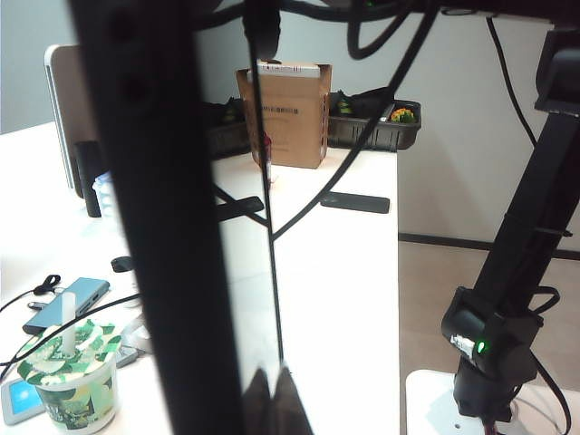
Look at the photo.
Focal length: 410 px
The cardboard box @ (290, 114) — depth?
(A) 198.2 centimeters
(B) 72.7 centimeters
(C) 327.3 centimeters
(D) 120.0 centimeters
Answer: (D) 120.0 centimeters
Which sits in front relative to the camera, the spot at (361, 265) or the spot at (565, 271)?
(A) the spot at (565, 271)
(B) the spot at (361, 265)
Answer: (B) the spot at (361, 265)
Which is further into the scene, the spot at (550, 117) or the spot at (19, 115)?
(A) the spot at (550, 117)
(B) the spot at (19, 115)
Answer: (B) the spot at (19, 115)
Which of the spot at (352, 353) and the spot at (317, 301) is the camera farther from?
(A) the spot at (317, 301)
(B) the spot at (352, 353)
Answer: (A) the spot at (317, 301)
